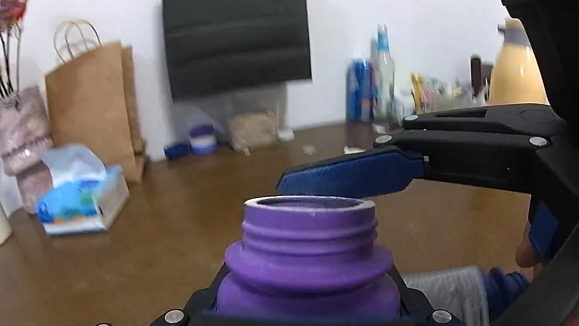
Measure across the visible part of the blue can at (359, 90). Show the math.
True size ≈ 6.9 cm
Edges: (345, 90), (372, 90)
Apparent size = 372 - 345 = 27 px
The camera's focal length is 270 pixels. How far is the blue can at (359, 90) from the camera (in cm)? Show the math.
Distance from the camera = focal length × true size / apparent size = 270 × 6.9 / 27 = 69.0 cm
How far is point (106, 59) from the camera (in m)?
0.320
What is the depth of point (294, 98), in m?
0.611
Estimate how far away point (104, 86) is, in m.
0.335
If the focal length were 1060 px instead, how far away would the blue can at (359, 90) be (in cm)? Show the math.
Distance from the camera = focal length × true size / apparent size = 1060 × 6.9 / 27 = 270.9 cm
